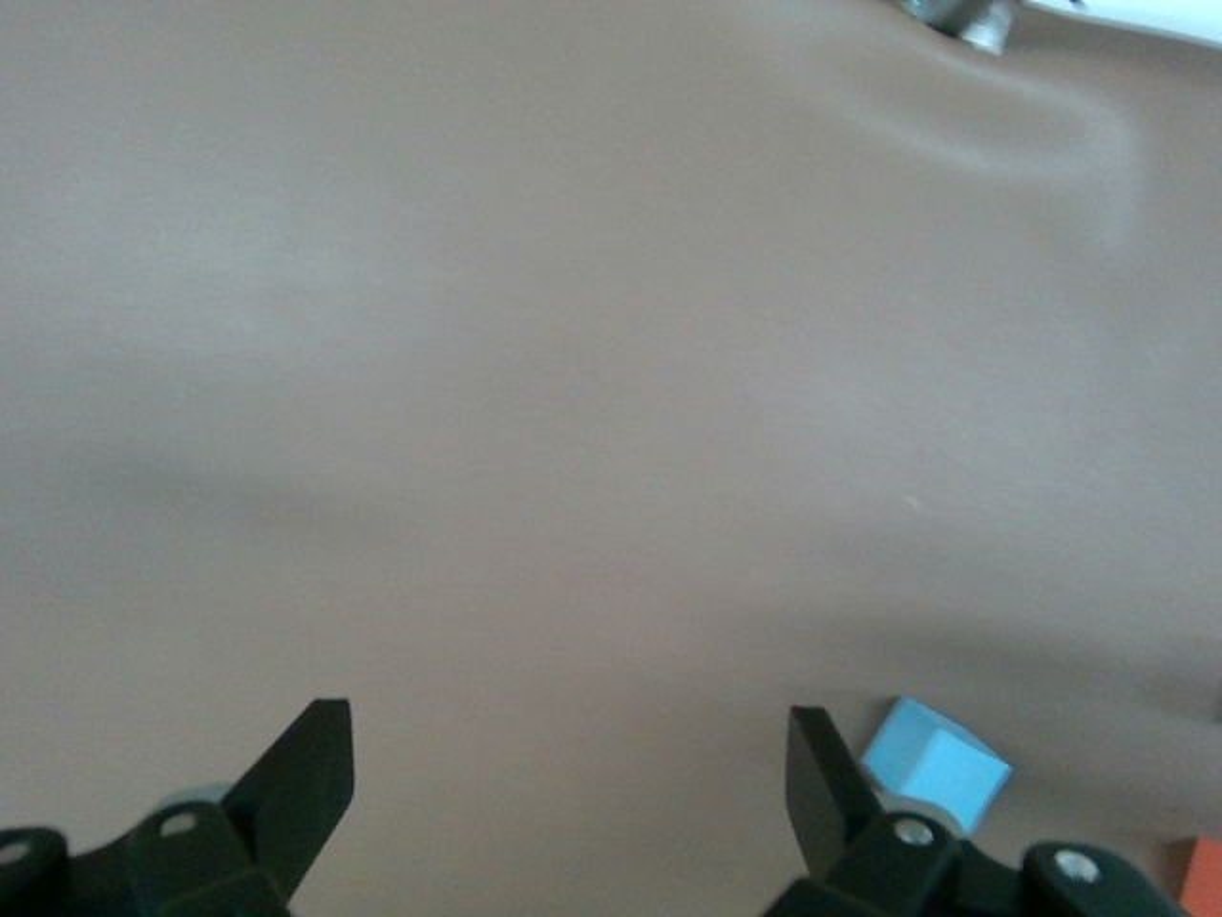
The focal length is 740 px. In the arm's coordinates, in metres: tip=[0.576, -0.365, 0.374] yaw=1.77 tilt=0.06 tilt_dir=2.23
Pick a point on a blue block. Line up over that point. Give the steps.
Blue block: pixel (938, 767)
Spot straight below the gripper: (578, 521)
Offset right in the image ≈ 0.247 m
Offset up in the image ≈ -0.173 m
Image right, in the arm's axes = (cos(yaw), sin(yaw)) = (cos(1.77), sin(1.77)) = (-0.198, 0.980)
Image up, in the arm's axes = (-sin(yaw), cos(yaw)) = (-0.980, -0.198)
Move = offset right · image right + offset up · image up = 0.247 · (-0.198, 0.980) + (-0.173) · (-0.980, -0.198) = (0.121, 0.276) m
New position = tip + move = (0.576, -0.365) + (0.121, 0.276) = (0.697, -0.089) m
Length of the move = √(0.121² + 0.276²) = 0.301 m
Lined up before moving (within 0.02 m)? 0.301 ≥ 0.02, so no
